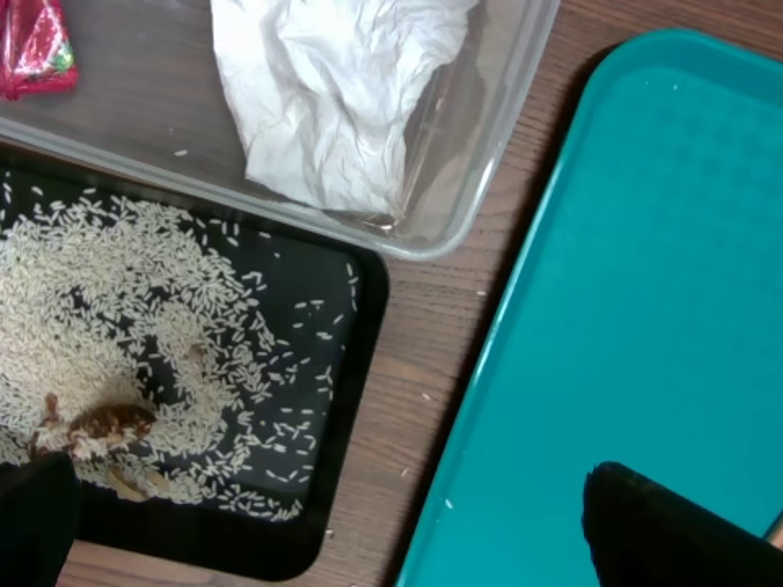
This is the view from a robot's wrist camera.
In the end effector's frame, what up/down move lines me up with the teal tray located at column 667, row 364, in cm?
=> Down 10.1 centimetres.
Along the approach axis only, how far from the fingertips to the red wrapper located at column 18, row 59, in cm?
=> 21.4 centimetres.
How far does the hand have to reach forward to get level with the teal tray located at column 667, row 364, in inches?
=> 7.5 inches.
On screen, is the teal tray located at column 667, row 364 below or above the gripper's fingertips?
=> Above.
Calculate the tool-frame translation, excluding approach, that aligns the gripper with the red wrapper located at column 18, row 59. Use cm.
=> Left 15.6 centimetres, up 6.3 centimetres.
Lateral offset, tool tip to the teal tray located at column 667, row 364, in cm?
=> Right 19.7 centimetres.
